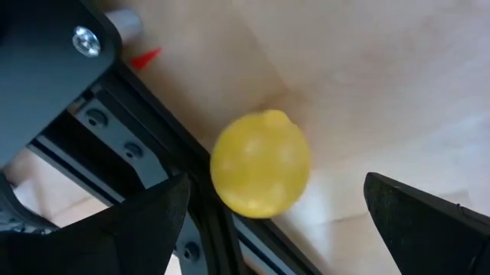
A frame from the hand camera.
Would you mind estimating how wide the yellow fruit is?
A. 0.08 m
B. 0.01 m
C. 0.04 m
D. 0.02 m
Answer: C.
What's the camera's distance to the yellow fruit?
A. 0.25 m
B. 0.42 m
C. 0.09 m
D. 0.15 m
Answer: C.
